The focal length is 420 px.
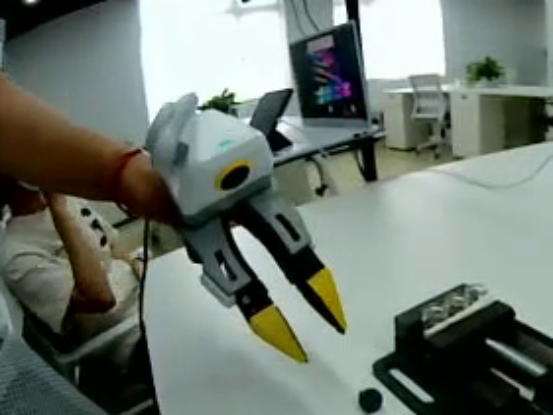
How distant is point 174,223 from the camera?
1.111ft

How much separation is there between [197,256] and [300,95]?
35.76 inches

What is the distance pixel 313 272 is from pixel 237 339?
0.16 meters

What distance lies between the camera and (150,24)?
13.125ft

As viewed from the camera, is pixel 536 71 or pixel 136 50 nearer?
pixel 136 50

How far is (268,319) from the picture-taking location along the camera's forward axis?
0.29 metres

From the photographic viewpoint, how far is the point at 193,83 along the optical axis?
4.26 m

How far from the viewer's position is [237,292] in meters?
0.30

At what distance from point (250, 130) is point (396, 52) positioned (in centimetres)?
491.0

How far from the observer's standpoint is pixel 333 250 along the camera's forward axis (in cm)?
58.4

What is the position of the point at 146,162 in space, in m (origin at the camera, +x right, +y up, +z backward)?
(-0.114, 0.041, -0.349)

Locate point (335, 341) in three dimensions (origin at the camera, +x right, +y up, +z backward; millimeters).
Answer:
(53, -126, -381)

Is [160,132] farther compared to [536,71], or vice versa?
[536,71]

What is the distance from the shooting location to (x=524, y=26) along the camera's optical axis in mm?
4921

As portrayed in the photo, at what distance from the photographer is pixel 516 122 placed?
3629 mm

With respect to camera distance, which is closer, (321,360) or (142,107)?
(321,360)

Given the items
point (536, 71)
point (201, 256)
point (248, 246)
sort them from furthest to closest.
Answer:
1. point (536, 71)
2. point (248, 246)
3. point (201, 256)

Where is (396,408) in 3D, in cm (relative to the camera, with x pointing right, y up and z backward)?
(8.3, -15.0, -27.7)

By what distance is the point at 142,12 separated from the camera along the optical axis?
394.2cm

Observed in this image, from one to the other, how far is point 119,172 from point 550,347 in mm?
385

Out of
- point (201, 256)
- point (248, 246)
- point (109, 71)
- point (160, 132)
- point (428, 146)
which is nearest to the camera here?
point (160, 132)

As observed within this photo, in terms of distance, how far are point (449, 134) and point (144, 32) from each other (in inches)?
135.85

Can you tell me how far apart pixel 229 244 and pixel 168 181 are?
6.6cm
